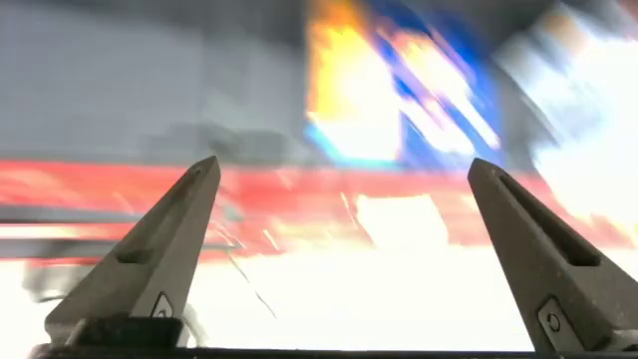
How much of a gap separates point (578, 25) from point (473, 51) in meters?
0.09

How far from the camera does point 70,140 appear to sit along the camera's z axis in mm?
259

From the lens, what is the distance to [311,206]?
0.33 meters

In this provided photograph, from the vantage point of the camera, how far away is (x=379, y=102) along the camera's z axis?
280mm

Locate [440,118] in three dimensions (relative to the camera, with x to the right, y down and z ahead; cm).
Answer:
(11.1, -5.7, 30.2)

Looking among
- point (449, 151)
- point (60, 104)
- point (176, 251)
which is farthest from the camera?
point (449, 151)

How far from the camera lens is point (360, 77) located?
0.917ft

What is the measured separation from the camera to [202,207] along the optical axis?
107mm

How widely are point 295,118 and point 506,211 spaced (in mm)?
237

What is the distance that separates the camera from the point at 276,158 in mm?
301

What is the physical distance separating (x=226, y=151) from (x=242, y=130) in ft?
0.08

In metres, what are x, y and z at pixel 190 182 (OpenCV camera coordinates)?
(-0.041, 0.001, 0.106)

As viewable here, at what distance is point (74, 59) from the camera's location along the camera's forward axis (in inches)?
10.69

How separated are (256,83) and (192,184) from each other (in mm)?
226

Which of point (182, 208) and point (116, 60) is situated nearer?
point (182, 208)

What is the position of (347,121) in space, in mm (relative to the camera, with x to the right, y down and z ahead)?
(23, -48, 270)

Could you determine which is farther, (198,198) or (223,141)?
(223,141)

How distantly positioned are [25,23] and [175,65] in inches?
4.61

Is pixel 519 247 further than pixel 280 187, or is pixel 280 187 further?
pixel 280 187

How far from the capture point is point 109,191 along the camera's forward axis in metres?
0.27

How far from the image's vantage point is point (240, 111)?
301 mm

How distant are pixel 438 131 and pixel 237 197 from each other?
0.642ft

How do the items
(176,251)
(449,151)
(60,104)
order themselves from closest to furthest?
(176,251) → (60,104) → (449,151)
